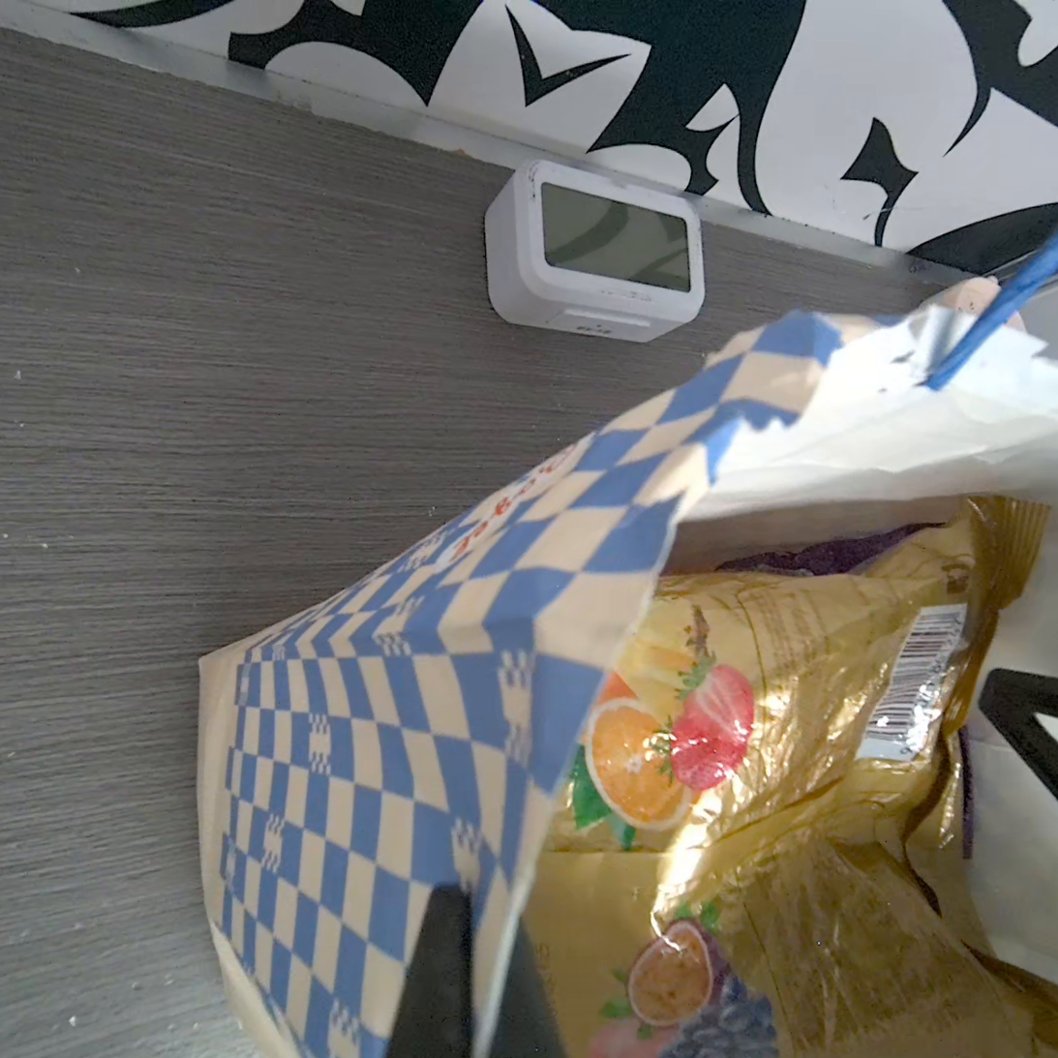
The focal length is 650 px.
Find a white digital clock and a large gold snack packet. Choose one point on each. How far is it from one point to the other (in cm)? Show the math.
White digital clock: at (593, 244), depth ~ 38.4 cm
Large gold snack packet: at (755, 929), depth ~ 20.1 cm
Difference in the image plane ~ 28.2 cm
Depth difference = 38.4 - 20.1 = 18.3 cm
Total distance = sqrt(difference in the image plane**2 + depth difference**2) = sqrt(28.2**2 + 18.3**2) = 33.6 cm
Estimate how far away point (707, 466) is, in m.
0.08
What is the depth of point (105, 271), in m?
0.31
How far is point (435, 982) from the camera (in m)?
0.07
